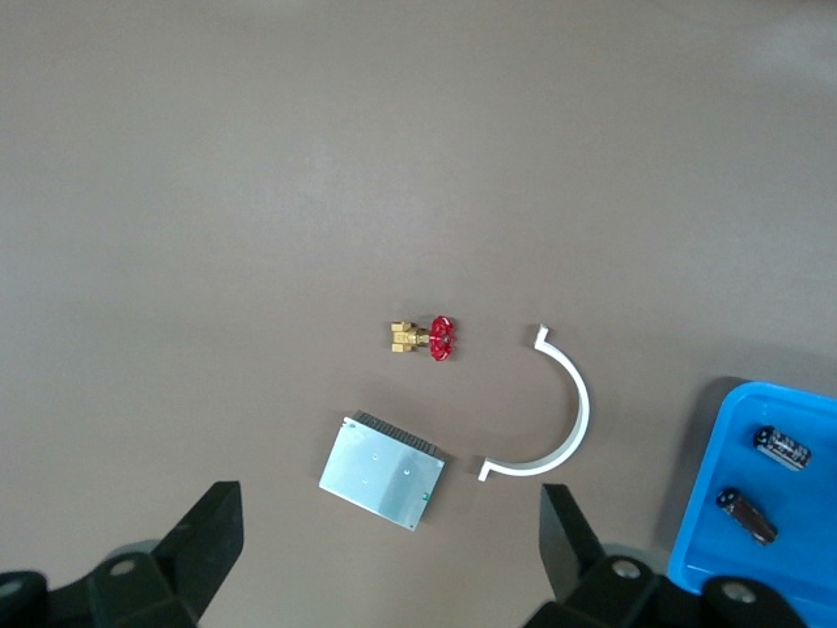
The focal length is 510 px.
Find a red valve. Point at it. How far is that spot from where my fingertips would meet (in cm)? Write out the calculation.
Where the fingertips would meet: at (390, 511), depth ≈ 16.4 cm
Red valve: at (442, 336), depth ≈ 57.3 cm
Forward = object depth - fingertip depth = 57.3 - 16.4 = 40.9 cm
Right of the fingertips ≈ 3.3 cm
Down from the fingertips ≈ -4.3 cm
Straight-line distance = √(forward² + right² + down²) = √(40.9² + 3.3² + (-4.3)²) = 41.3 cm
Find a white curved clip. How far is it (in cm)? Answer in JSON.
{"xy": [547, 463], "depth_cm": 59.3}
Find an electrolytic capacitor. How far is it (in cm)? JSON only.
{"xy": [777, 445], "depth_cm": 54.5}
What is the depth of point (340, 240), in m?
0.622
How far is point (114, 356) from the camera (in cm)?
68.8
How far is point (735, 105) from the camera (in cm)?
53.7
